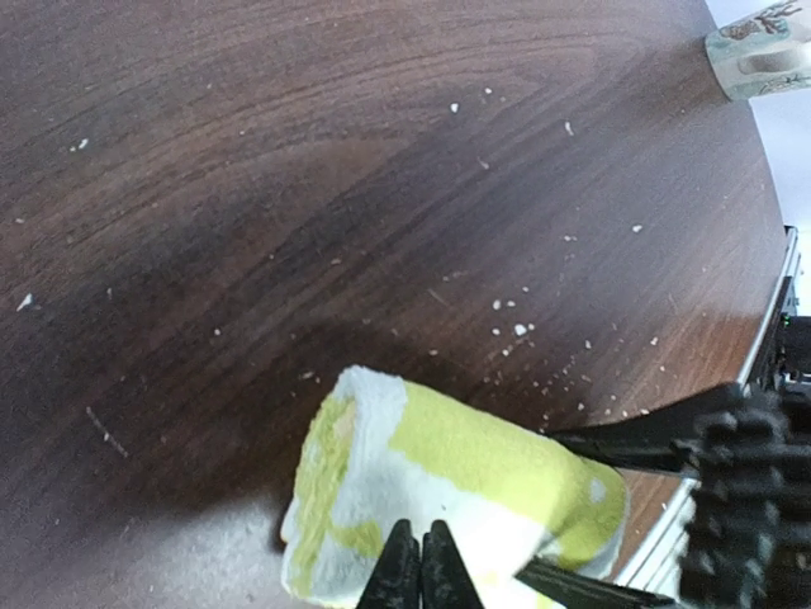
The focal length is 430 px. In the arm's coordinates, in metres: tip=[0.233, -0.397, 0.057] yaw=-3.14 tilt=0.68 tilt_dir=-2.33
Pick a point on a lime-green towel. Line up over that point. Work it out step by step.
Lime-green towel: at (393, 451)
Where the gripper would land: (352, 482)
Offset right in the picture ~ -0.004 m
Offset up in the picture ~ 0.021 m
Picture right, in the arm's axes = (cos(yaw), sin(yaw)) = (cos(-3.14), sin(-3.14)) = (-1.000, -0.002)
Picture up, in the arm's axes = (-sin(yaw), cos(yaw)) = (0.002, -1.000)
Move = offset right * picture right + offset up * picture up = -0.004 * (-1.000, -0.002) + 0.021 * (0.002, -1.000) = (0.004, -0.021) m
Target = tip + move = (0.233, -0.397) + (0.004, -0.021) = (0.237, -0.418) m
Distance to move = sqrt(0.004**2 + (-0.021)**2) = 0.021 m
Lined up before moving (within 0.02 m)? 0.021 >= 0.02, so no
